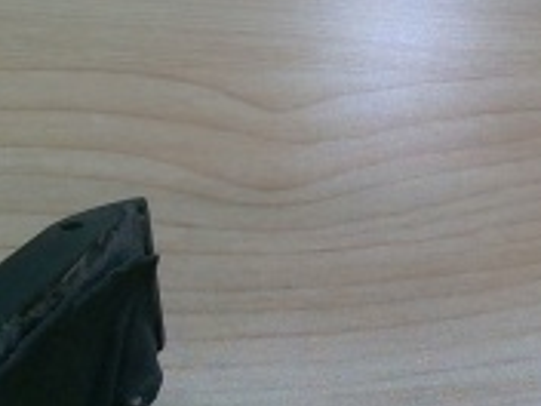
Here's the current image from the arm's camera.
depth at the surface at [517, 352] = 0.121 m
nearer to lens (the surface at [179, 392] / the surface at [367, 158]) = the surface at [179, 392]
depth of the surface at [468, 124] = 0.159 m
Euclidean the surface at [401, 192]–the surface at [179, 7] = 0.078 m
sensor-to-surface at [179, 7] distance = 0.180 m
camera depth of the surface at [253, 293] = 0.127 m
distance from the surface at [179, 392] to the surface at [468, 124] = 0.092 m
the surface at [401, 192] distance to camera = 0.145 m
